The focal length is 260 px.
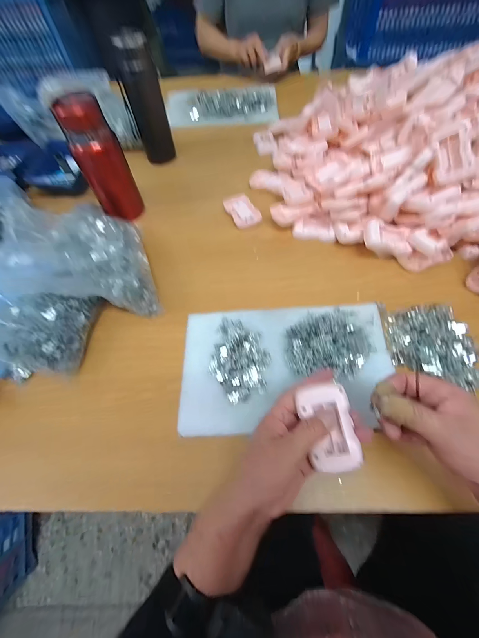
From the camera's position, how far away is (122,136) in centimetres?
68.6

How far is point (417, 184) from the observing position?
448 millimetres

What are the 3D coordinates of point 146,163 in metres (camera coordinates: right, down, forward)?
(-0.242, -0.404, 0.689)

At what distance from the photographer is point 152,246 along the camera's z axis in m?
0.53

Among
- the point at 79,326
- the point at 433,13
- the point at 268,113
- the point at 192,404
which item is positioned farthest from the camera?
the point at 433,13

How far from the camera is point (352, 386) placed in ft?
1.22

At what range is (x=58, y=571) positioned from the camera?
921 millimetres

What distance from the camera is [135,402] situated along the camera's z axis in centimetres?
38.1

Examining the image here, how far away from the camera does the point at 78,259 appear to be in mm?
441

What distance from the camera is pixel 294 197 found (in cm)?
52.4

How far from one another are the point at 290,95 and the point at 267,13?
0.28m

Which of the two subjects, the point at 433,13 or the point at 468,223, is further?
the point at 433,13

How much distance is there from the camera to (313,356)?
0.37m

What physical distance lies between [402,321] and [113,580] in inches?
47.28

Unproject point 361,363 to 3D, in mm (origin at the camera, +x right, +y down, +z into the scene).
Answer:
(176, 64, 379)

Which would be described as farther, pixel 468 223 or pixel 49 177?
pixel 49 177

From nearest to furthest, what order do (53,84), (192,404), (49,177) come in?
(192,404), (49,177), (53,84)

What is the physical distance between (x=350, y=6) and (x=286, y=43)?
1731mm

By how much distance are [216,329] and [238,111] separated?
0.73m

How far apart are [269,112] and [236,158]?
22.7 cm

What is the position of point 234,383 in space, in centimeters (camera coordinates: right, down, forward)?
(-0.6, 9.1, 37.1)

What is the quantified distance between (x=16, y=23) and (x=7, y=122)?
5.853 feet

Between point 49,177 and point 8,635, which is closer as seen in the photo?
point 49,177
